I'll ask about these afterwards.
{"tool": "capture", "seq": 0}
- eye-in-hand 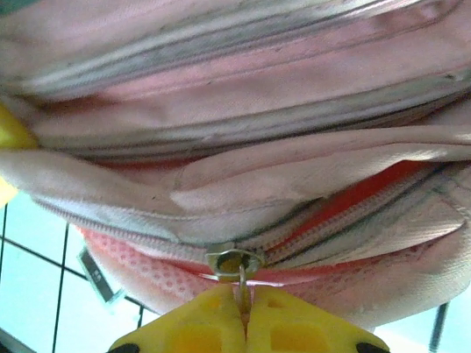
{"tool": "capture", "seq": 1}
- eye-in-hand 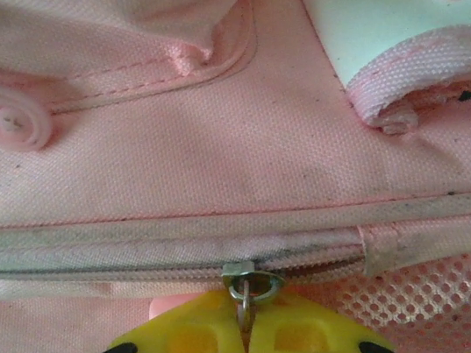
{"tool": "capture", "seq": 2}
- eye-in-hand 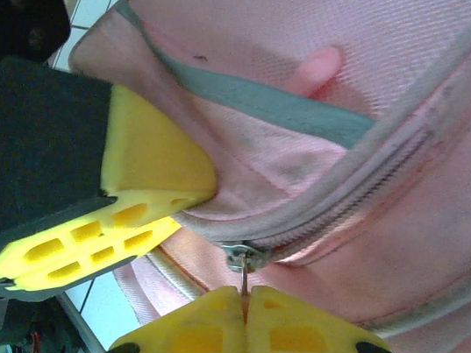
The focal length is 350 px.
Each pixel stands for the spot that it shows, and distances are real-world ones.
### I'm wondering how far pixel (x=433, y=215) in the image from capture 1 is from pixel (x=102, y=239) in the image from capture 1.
It comes to 8.0 cm.

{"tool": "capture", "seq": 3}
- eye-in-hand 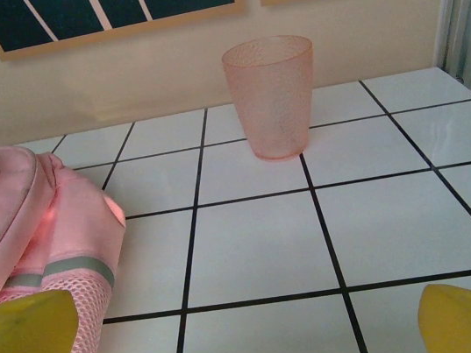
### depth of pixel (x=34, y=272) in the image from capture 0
It's 34.5 cm away.

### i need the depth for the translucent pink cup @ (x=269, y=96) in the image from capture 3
Looks like 28.3 cm.

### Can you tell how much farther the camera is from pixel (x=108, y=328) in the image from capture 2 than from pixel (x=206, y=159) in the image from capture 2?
21.5 cm more distance.

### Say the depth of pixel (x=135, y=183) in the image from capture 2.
Approximately 8.6 cm.

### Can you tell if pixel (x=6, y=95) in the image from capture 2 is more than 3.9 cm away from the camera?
Yes

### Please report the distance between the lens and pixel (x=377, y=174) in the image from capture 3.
28.8 cm or so.

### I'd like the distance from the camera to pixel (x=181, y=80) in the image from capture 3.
47.3 cm.

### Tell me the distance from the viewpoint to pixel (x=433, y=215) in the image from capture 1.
7.9 cm.

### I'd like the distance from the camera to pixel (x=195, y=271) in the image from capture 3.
Its depth is about 24.1 cm.

